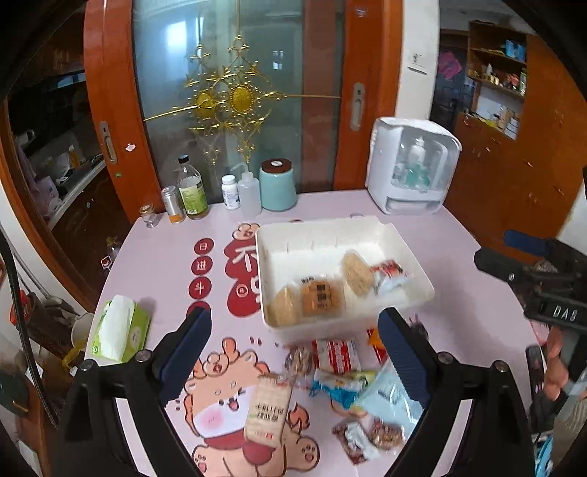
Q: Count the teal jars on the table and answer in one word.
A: One
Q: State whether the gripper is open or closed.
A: It is open.
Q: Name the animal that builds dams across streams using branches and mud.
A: The beaver
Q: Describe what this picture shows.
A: A black gripper is over a table with a pink patterned cover, which holds an open white bin of packets, more small packages, and a row of bottles and jars at the back.
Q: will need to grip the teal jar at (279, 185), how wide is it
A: Probably around 10.2 cm.
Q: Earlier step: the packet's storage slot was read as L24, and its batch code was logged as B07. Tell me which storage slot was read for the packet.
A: The packet's storage slot was read as L24.
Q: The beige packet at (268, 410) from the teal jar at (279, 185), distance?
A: Roughly 54.1 cm.
